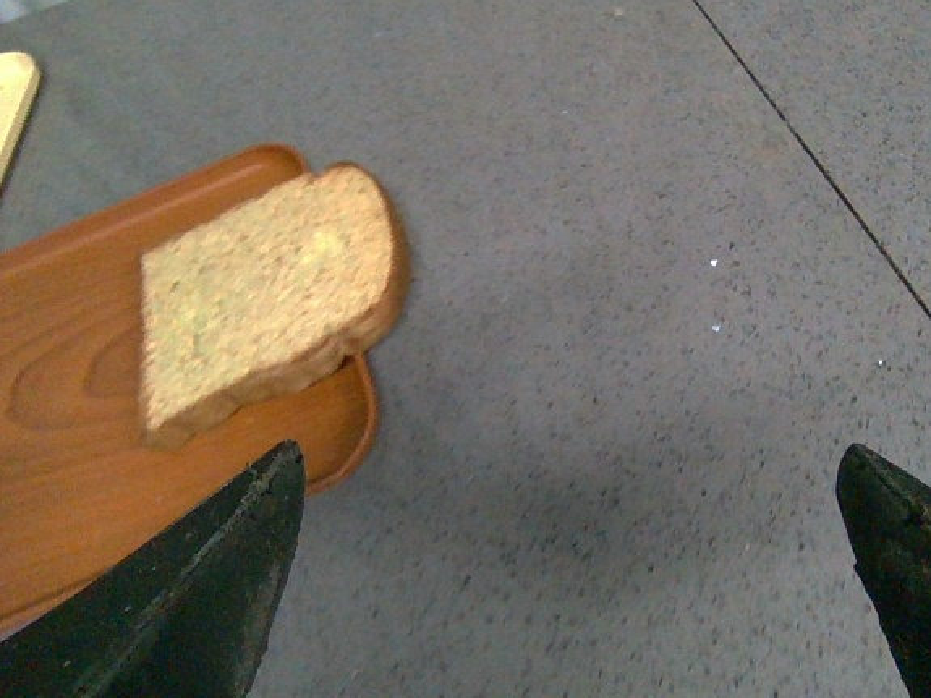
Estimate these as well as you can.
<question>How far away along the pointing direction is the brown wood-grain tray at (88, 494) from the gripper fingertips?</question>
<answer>About 13.9cm.</answer>
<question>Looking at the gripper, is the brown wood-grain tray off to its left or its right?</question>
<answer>Left.</answer>
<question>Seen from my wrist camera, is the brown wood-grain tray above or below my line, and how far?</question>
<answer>Down: 15.1cm.</answer>
